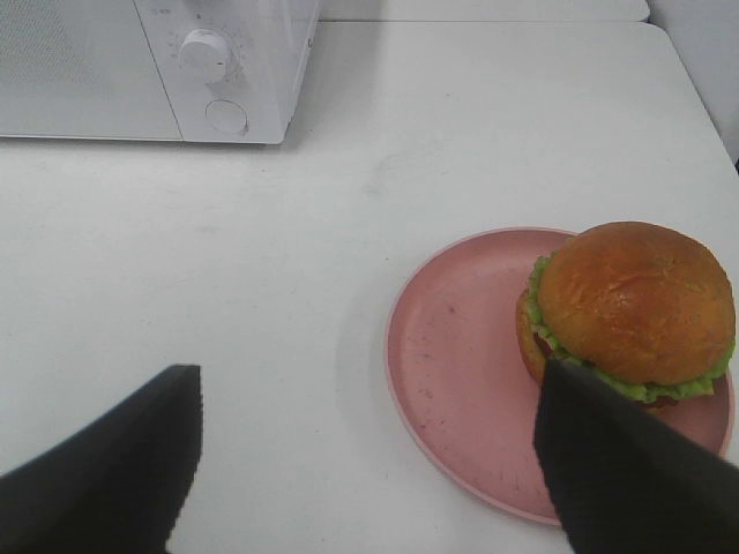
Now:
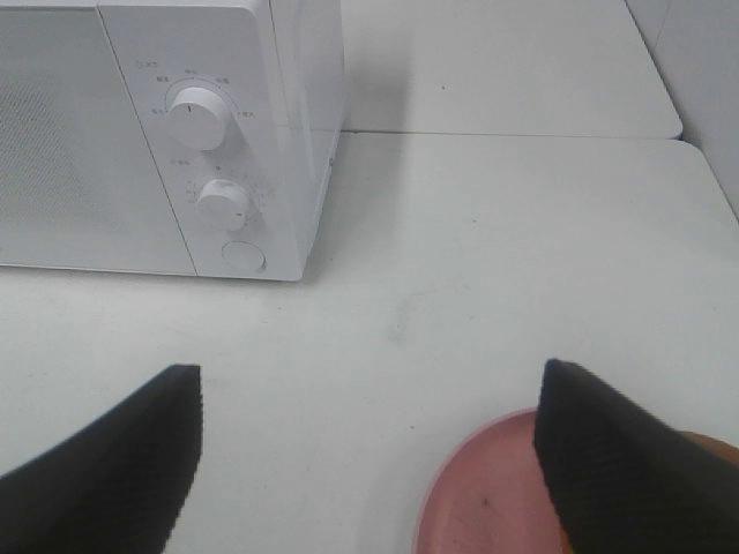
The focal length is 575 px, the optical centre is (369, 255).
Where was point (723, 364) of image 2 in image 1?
[672, 201]
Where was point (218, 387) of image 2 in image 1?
[208, 233]
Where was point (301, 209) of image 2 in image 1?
[280, 69]
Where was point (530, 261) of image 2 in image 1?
[499, 126]
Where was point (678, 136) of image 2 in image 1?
[645, 19]
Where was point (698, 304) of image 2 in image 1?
[652, 155]
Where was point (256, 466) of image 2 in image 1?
[245, 292]
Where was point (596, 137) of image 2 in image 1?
[565, 21]
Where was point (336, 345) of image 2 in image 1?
[317, 198]
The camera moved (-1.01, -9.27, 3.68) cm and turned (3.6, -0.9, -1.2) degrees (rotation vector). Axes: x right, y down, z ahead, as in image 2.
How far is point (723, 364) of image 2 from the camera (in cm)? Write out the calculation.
Match in image 1: (672, 201)
Lens distortion: small
With the camera's turn undone = (672, 201) rotated by (-3.6, 0.9, 1.2) degrees = (683, 243)
Shift in y = 243 − 364 = -121 px
Pixels from centre = 243 − 255 = -12 px
Depth = (focal length × move down − pixels from centre × move ahead) / shift = (575 × (-9.27) − (-12) × 3.68) / (-121) = (-5330.25 − (-44.16)) / (-121) = -5286.09 / (-121) = 43.7 cm
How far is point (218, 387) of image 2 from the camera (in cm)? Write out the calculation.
Match in image 1: (208, 233)
Lens distortion: small
With the camera's turn undone = (208, 233) rotated by (-3.6, 0.9, 1.2) degrees = (218, 266)
Shift in y = 266 − 387 = -121 px
Pixels from centre = 266 − 255 = 11 px
Depth = (focal length × move down − pixels from centre × move ahead) / shift = (575 × (-9.27) − 11 × 3.68) / (-121) = (-5330.25 − 40.48) / (-121) = -5370.73 / (-121) = 44.4 cm
